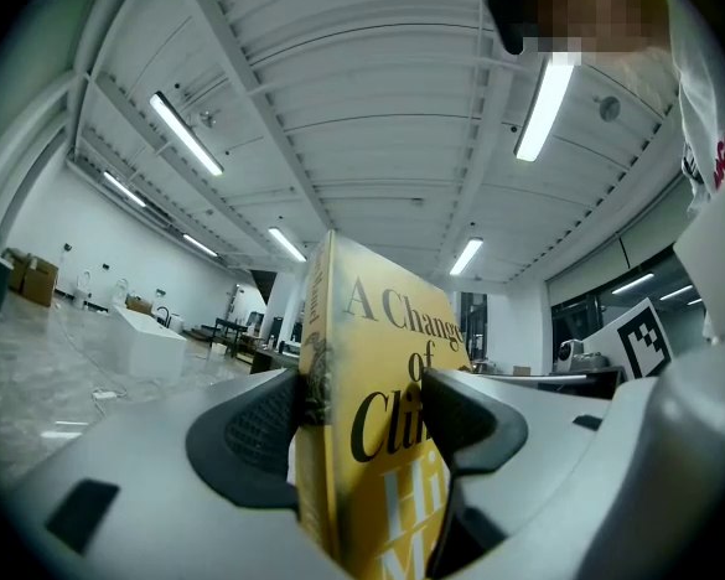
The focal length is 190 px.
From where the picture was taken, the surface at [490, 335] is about 4.5 m away.
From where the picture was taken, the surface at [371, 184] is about 2.1 m away.
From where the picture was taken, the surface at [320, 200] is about 2.5 m away.
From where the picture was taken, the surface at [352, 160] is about 1.8 m away.
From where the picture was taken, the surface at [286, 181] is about 2.2 m away.
